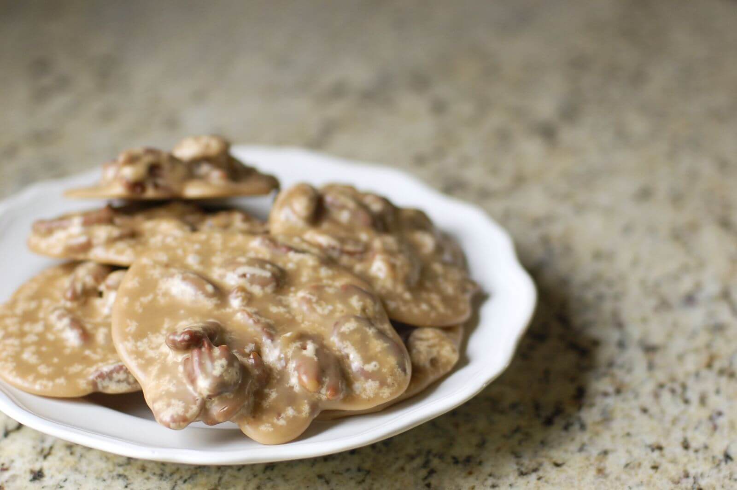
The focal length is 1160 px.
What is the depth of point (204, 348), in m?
0.316
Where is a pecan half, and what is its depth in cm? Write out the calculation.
Position in the image: (315, 367)
Edges: (293, 338), (340, 397)
Size in the image = sqrt((340 - 293)^2 + (397 - 338)^2) = 75 px
Physical size: about 2.1 cm
Distance = focal length * physical size / size in the image = 1160 * 2.1 / 75 = 32.5 cm
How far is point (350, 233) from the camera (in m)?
0.381
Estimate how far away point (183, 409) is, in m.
0.309
